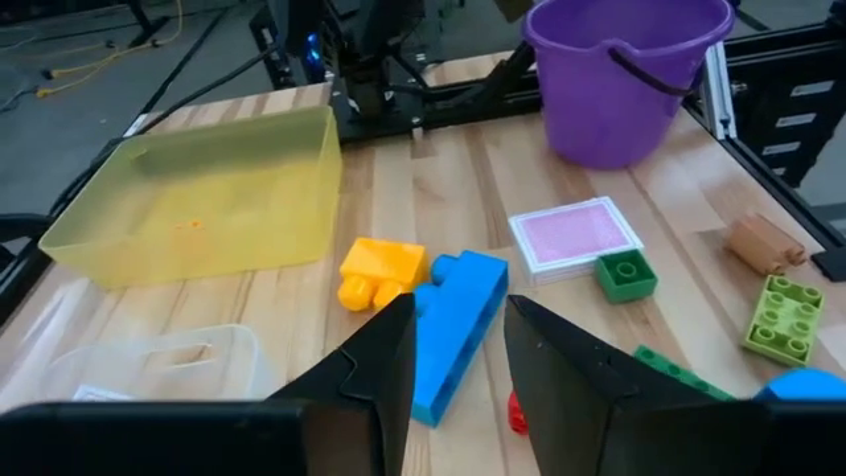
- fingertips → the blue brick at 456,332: 0.190 meters
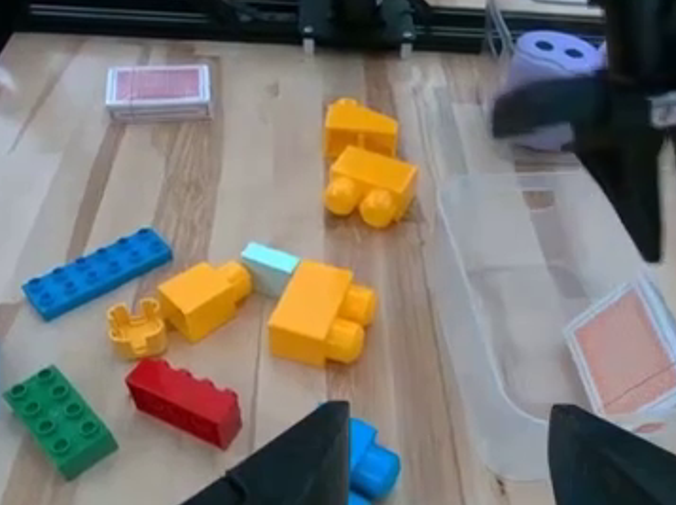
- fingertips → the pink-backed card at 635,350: 0.309 meters
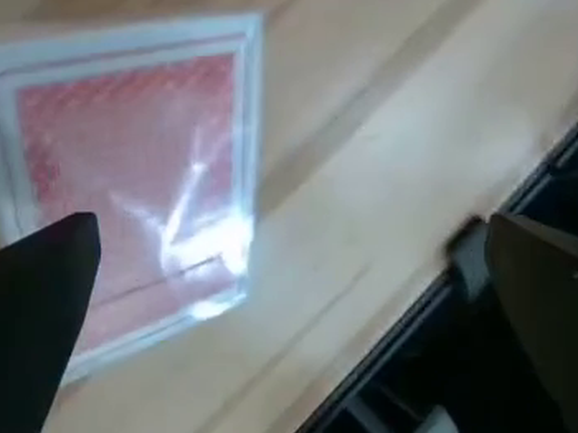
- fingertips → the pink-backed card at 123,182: 0.049 meters
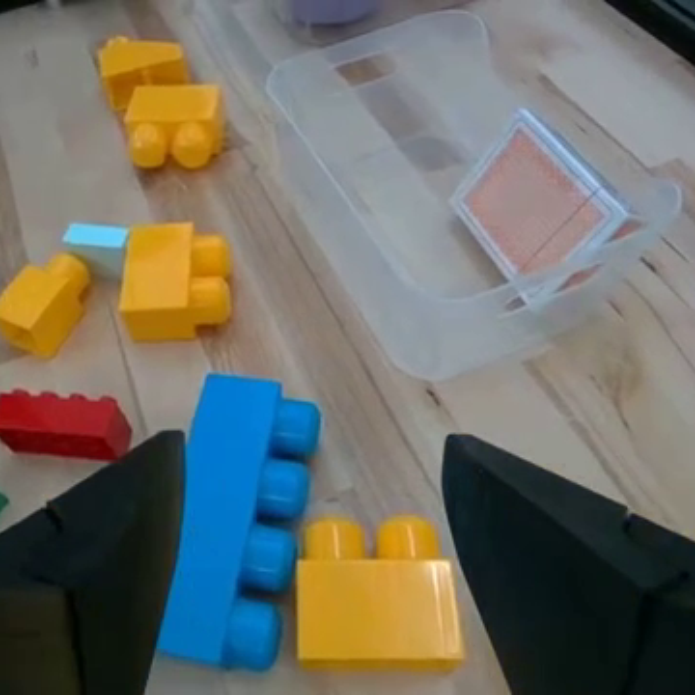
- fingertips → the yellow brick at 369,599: 0.166 meters
